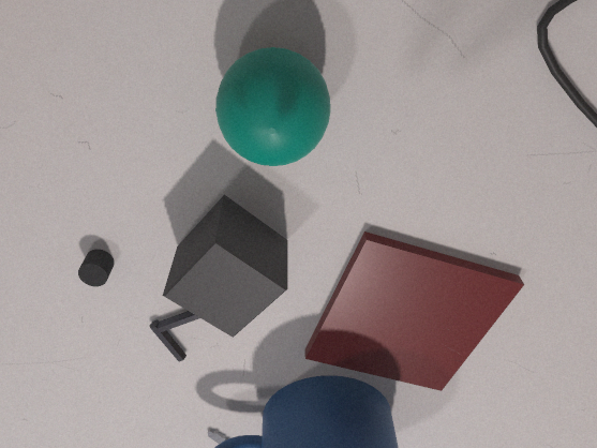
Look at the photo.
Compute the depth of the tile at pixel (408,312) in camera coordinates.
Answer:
Roughly 10.6 inches
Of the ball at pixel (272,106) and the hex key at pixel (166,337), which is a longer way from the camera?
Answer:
The hex key
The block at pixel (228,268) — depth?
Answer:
Roughly 8.4 inches
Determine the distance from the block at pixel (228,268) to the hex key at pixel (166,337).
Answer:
Roughly 3.6 inches
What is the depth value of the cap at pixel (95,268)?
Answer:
Roughly 9.6 inches
